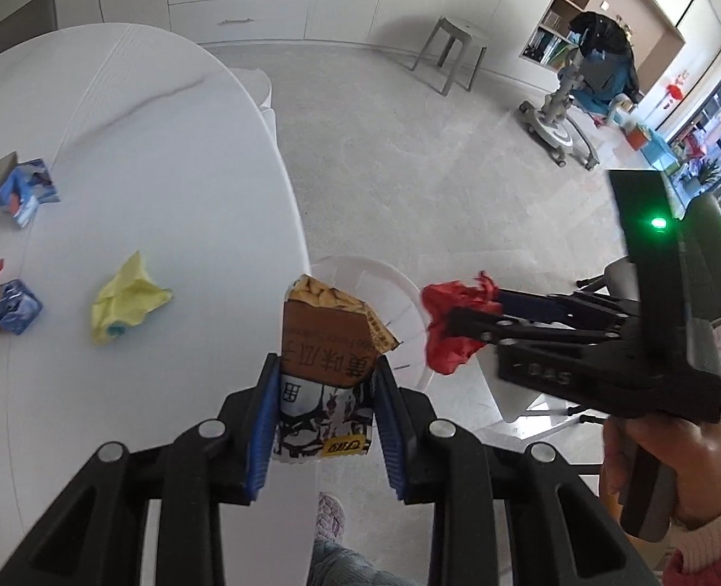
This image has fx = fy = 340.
[request] Which is nearest the camera out of the red paper located at 446,354 and the spot at pixel 540,371?
[reply] I'd say the spot at pixel 540,371.
[request] please estimate depth for the white table located at 168,150
(in mm)
[reply] Roughly 246 millimetres from the viewpoint.
[request] How far from the camera would you say the spot at pixel 308,505 is? (in mm)
[reply] About 177 millimetres from the camera.
[request] Along the viewing direction, how far away is the spot at pixel 382,420? (in mm)
[reply] About 99 millimetres from the camera.
[request] Give a pixel on a yellow paper ball, and its distance along the optical axis in mm.
[reply] 127,303, 175 millimetres
